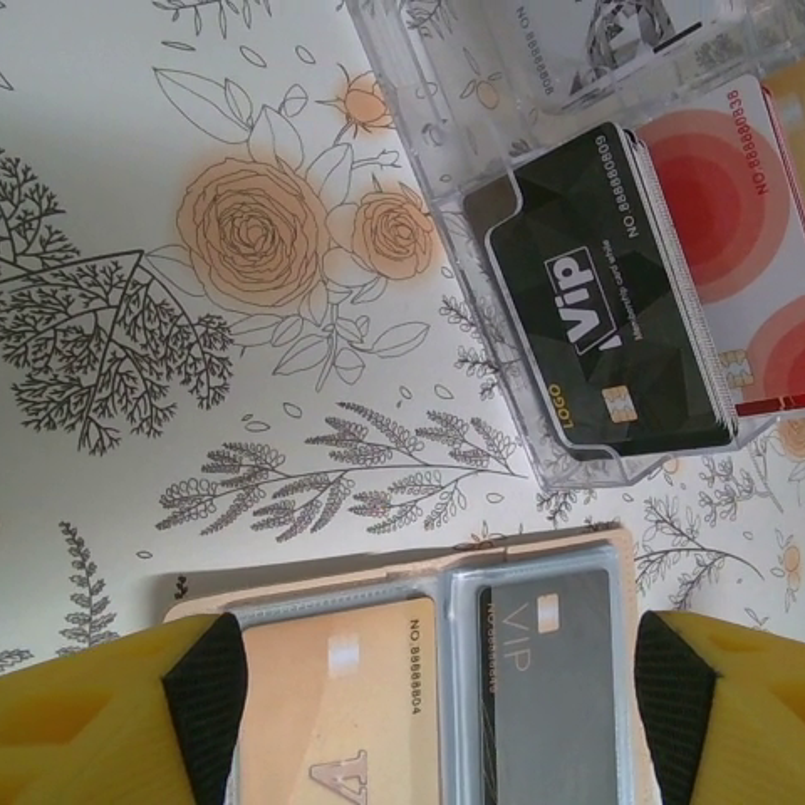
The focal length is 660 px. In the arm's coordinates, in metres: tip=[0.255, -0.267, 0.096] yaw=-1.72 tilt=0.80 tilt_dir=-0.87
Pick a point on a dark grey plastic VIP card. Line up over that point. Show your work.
Dark grey plastic VIP card: at (549, 728)
Going straight down, the gripper lands at: (252, 579)
Gap right in the picture ≈ 0.089 m
Gap up in the picture ≈ -0.051 m
Picture right, in the arm's axes = (cos(yaw), sin(yaw)) = (cos(-1.72), sin(-1.72)) = (-0.149, -0.989)
Picture up, in the arm's axes = (-sin(yaw), cos(yaw)) = (0.989, -0.149)
Move = gap right * picture right + gap up * picture up = 0.089 * (-0.149, -0.989) + (-0.051) * (0.989, -0.149) = (-0.064, -0.080) m
New position = tip + move = (0.255, -0.267) + (-0.064, -0.080) = (0.191, -0.347) m
Distance to move = sqrt((-0.064)^2 + (-0.080)^2) = 0.102 m
Lined up to begin with (within 0.02 m)? 0.102 >= 0.02, so no
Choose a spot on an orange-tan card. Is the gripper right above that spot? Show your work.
Orange-tan card: at (341, 720)
Going straight down, the gripper lands at: (252, 579)
Gap right in the picture ≈ 0.020 m
Gap up in the picture ≈ -0.035 m
Picture right, in the arm's axes = (cos(yaw), sin(yaw)) = (cos(-1.72), sin(-1.72)) = (-0.149, -0.989)
Picture up, in the arm's axes = (-sin(yaw), cos(yaw)) = (0.989, -0.149)
Move = gap right * picture right + gap up * picture up = 0.020 * (-0.149, -0.989) + (-0.035) * (0.989, -0.149) = (-0.038, -0.015) m
New position = tip + move = (0.255, -0.267) + (-0.038, -0.015) = (0.217, -0.282) m
Distance to move = sqrt((-0.038)^2 + (-0.015)^2) = 0.041 m
Lined up (within 0.02 m)? 0.041 >= 0.02, so no
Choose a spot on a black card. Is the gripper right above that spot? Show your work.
Black card: at (582, 264)
Going straight down, the gripper lands at: (252, 579)
Gap right in the picture ≈ 0.080 m
Gap up in the picture ≈ 0.083 m
Picture right, in the arm's axes = (cos(yaw), sin(yaw)) = (cos(-1.72), sin(-1.72)) = (-0.149, -0.989)
Picture up, in the arm's axes = (-sin(yaw), cos(yaw)) = (0.989, -0.149)
Move = gap right * picture right + gap up * picture up = 0.080 * (-0.149, -0.989) + 0.083 * (0.989, -0.149) = (0.070, -0.091) m
New position = tip + move = (0.255, -0.267) + (0.070, -0.091) = (0.325, -0.358) m
Distance to move = sqrt(0.070^2 + (-0.091)^2) = 0.115 m
Lined up (within 0.02 m)? 0.115 >= 0.02, so no
